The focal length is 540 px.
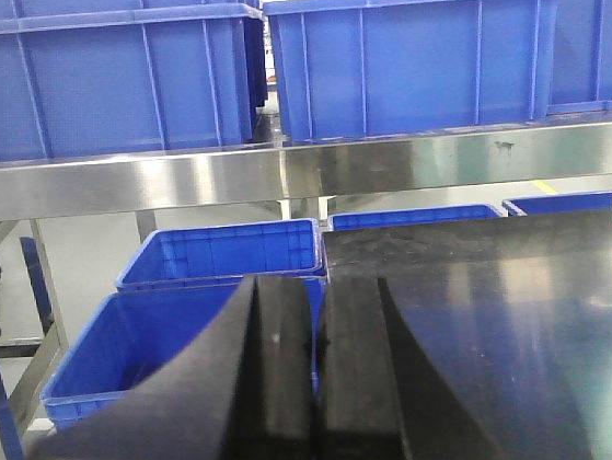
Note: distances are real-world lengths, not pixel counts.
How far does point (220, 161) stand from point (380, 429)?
53.1 cm

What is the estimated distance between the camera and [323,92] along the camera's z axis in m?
0.629

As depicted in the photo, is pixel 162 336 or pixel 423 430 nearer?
pixel 423 430

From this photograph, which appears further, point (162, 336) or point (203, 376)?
point (162, 336)

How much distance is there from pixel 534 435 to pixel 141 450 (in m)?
0.306

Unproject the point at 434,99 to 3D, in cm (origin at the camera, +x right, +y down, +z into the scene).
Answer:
(15.2, -15.6, 63.7)

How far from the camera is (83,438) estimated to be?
0.064 m

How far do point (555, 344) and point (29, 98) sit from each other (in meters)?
0.586

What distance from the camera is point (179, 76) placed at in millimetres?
605

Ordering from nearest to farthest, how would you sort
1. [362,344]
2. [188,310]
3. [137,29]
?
[362,344] → [137,29] → [188,310]

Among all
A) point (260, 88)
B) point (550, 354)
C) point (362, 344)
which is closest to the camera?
point (362, 344)

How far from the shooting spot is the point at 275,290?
0.114 metres

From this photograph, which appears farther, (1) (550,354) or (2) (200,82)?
(2) (200,82)

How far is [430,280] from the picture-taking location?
1.627ft

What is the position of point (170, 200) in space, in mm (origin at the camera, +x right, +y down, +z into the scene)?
(-152, -33, 605)

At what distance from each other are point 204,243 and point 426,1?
94.3 centimetres

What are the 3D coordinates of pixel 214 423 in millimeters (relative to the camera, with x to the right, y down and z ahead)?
(-11, 24, 68)

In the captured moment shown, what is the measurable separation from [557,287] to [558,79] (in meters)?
0.391

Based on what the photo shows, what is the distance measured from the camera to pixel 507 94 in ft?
2.096

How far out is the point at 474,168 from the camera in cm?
59.5

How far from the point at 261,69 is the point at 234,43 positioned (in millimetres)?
232

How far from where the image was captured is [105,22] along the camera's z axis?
0.567 m

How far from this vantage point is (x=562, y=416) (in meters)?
0.328
